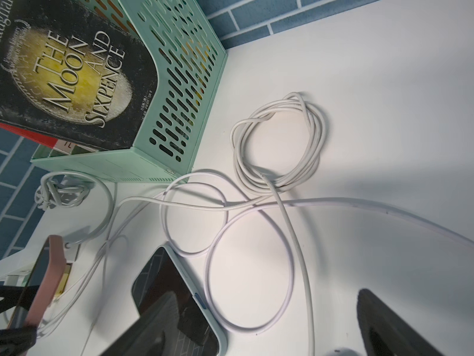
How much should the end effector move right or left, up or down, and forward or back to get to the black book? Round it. 23 centimetres left, 9 centimetres up and 20 centimetres forward, gripper frame.
